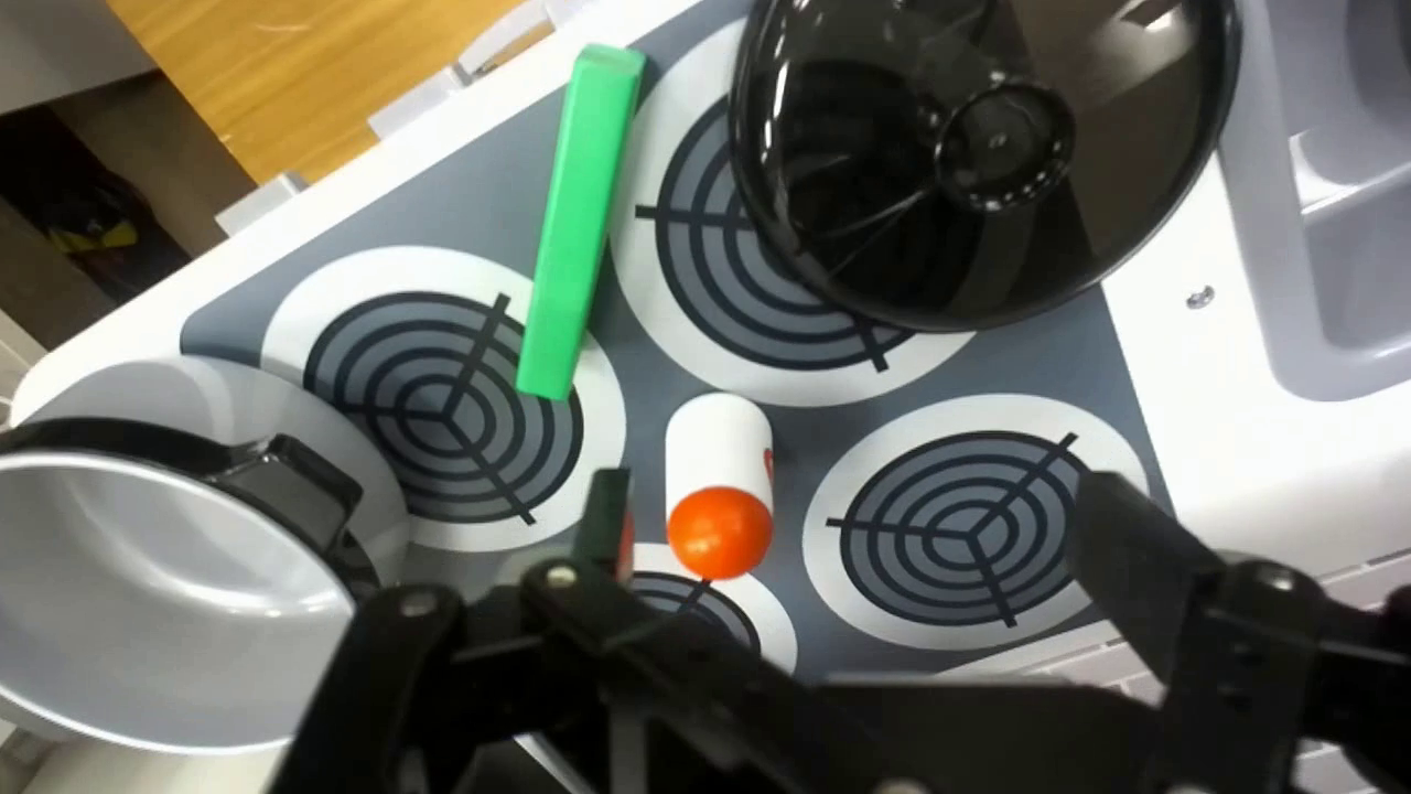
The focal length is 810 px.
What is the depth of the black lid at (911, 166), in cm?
21.0
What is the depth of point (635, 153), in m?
0.215
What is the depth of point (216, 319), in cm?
24.5
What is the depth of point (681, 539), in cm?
21.5
